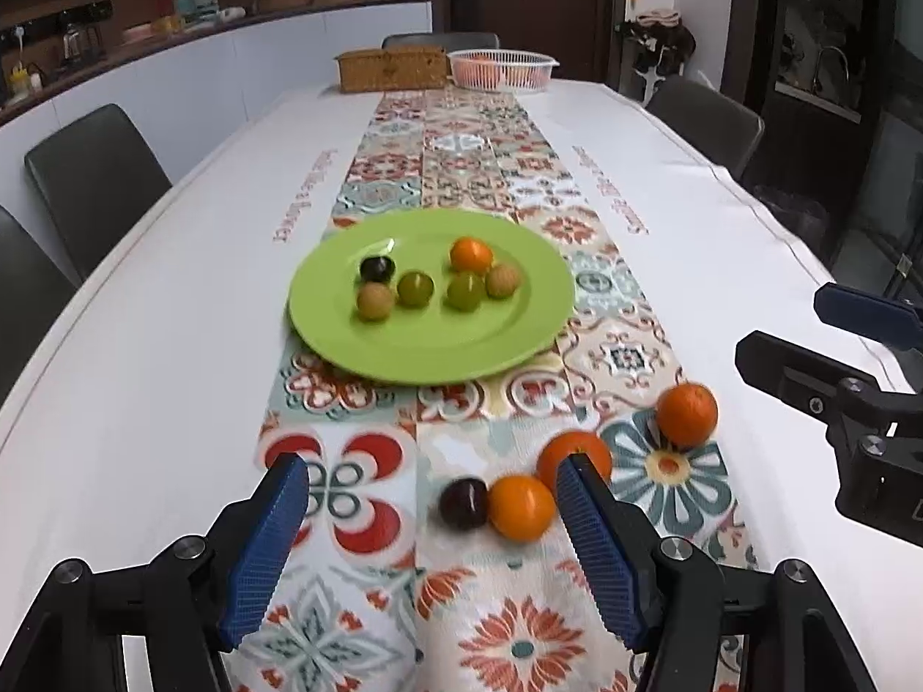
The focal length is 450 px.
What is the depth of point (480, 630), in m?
0.179
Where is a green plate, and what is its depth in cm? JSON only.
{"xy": [435, 343], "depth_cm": 31.1}
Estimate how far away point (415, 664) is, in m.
0.167
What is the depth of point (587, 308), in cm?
34.2
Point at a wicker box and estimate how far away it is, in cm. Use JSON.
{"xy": [419, 66], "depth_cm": 89.7}
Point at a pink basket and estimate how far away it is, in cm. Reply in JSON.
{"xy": [492, 69], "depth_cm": 84.3}
